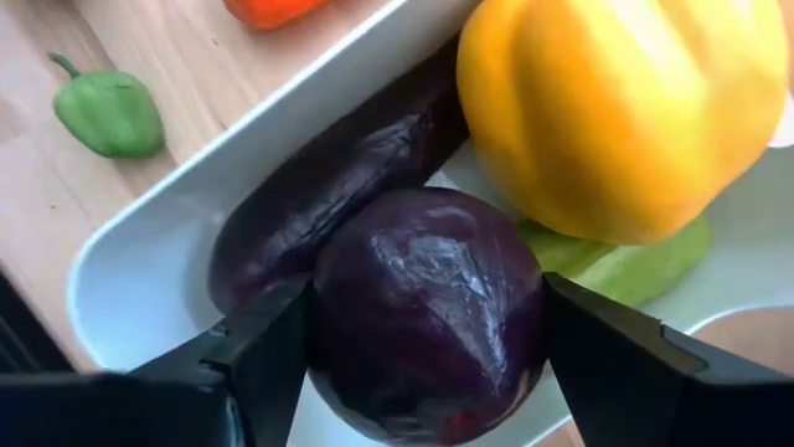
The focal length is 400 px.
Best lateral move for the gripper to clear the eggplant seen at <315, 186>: right.
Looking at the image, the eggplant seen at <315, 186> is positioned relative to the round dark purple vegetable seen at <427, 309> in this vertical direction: up.
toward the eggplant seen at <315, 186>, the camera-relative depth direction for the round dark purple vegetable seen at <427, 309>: farther
